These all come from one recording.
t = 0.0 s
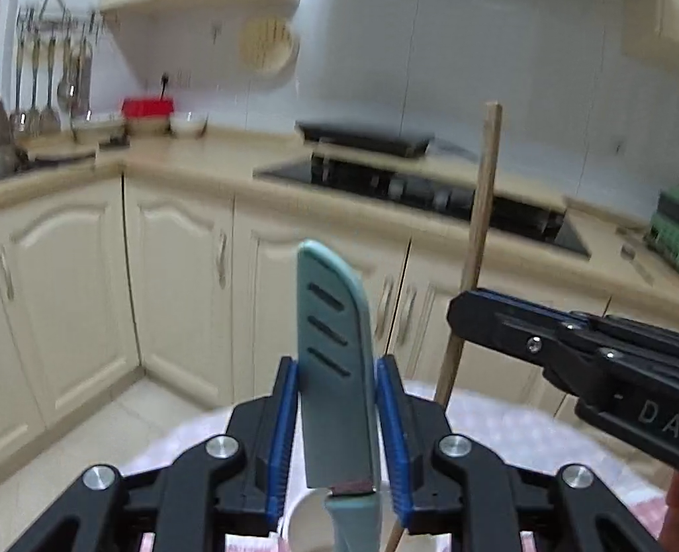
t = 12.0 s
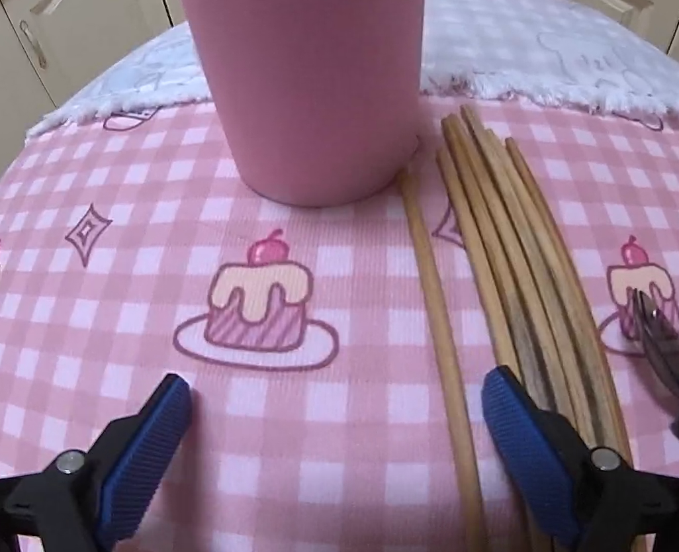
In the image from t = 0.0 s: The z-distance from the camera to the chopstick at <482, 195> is 19.1 cm.
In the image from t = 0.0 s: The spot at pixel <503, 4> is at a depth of 95.8 cm.
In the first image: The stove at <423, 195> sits 87.3 cm from the camera.
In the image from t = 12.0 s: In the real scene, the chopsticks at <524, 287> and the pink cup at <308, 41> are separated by 10.1 cm, point to point.
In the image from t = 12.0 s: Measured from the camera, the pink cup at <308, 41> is 9.5 cm away.
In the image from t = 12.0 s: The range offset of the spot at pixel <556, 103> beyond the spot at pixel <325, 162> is 4.4 cm.
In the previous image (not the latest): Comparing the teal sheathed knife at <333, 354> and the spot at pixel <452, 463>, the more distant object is the teal sheathed knife at <333, 354>.
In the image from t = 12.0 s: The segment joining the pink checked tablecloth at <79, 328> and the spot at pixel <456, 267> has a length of 14.2 cm.
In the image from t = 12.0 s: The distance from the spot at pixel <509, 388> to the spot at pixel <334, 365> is 5.2 cm.
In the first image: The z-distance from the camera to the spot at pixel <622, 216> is 102.7 cm.
